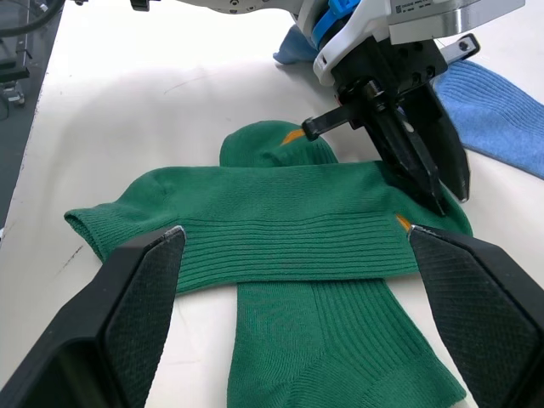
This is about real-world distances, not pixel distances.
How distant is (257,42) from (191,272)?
0.819ft

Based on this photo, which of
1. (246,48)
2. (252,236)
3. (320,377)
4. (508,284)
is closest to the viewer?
(508,284)

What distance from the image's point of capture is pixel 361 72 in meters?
0.189

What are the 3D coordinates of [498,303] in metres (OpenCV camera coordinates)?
(0.045, 0.020, 0.065)

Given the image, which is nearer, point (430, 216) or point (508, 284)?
point (508, 284)

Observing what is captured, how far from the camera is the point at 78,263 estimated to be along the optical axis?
0.585ft

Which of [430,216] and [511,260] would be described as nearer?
[511,260]

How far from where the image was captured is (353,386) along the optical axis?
0.140 metres

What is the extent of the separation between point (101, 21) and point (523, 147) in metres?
0.409

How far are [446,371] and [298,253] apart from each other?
0.086m

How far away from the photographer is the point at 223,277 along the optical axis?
172 millimetres

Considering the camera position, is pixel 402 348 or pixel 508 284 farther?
pixel 402 348

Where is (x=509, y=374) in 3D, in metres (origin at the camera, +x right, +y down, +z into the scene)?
(0.045, 0.032, 0.062)

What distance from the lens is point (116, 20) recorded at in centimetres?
35.0

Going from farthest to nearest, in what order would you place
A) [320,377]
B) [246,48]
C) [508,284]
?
1. [246,48]
2. [320,377]
3. [508,284]

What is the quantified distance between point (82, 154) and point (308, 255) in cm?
17.1

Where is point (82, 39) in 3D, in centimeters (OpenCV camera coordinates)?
(-18.9, -16.4, 32.7)

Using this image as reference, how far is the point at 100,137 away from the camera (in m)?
0.239

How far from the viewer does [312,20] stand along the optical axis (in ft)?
0.717

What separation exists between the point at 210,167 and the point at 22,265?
0.117 metres

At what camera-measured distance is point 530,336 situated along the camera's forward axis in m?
0.058

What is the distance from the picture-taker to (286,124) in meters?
0.231

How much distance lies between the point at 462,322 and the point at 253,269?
112mm
